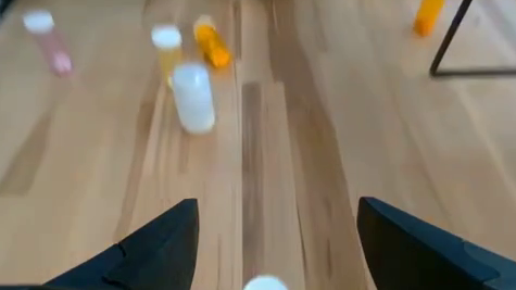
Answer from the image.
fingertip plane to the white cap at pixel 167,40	24.4 cm.
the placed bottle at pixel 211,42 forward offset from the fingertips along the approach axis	31.8 cm.
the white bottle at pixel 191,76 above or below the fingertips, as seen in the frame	Above.
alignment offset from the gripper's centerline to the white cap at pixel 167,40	Left: 8.8 cm, then up: 3.7 cm.
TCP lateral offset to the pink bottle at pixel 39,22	Left: 22.1 cm.
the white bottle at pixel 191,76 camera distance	29.1 cm.
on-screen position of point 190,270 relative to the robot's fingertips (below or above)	Below.
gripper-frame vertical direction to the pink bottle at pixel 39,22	Up.
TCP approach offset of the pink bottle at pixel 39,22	27.4 cm.
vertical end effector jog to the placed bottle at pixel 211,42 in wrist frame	Up: 3.0 cm.
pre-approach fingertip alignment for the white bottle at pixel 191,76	Left: 6.0 cm, then up: 1.1 cm.
